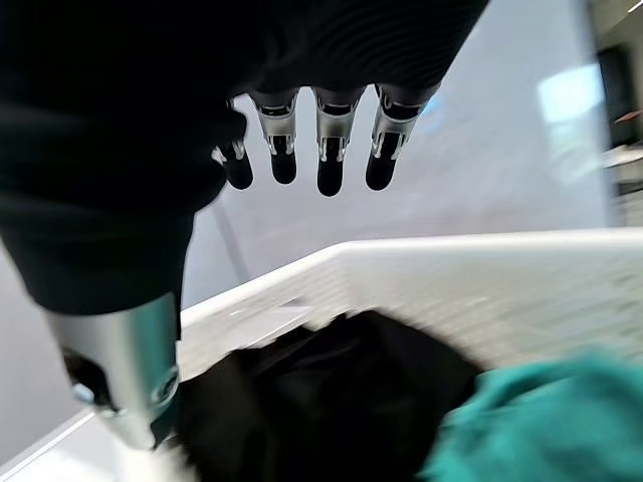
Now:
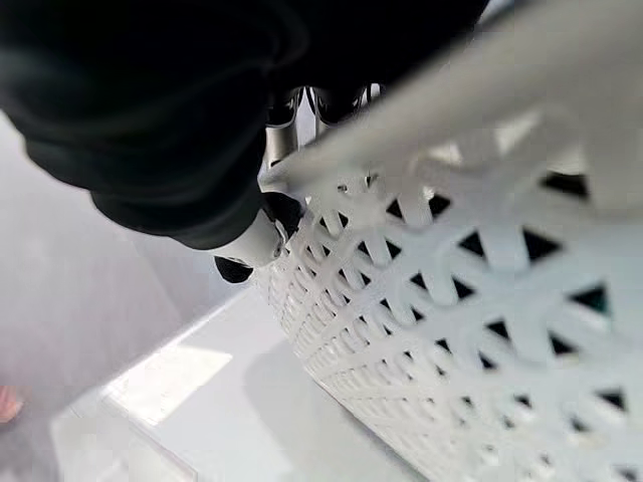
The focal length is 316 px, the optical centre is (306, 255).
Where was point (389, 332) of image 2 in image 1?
out of view
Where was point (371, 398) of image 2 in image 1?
out of view
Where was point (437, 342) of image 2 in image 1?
out of view
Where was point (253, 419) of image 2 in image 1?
out of view
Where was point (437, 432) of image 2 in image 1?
out of view
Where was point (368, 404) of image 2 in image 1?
out of view
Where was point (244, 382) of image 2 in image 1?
out of view
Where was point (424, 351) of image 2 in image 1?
out of view
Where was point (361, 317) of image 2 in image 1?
out of view
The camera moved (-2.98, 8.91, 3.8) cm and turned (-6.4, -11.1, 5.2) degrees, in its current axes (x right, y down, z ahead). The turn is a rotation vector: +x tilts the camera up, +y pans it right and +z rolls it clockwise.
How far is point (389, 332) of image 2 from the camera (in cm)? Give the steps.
In image 1: out of view, so can't triangulate
Depth by eye ~ 10.1 cm
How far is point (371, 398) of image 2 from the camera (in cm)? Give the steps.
In image 1: out of view, so can't triangulate
Depth by eye ~ 15.0 cm
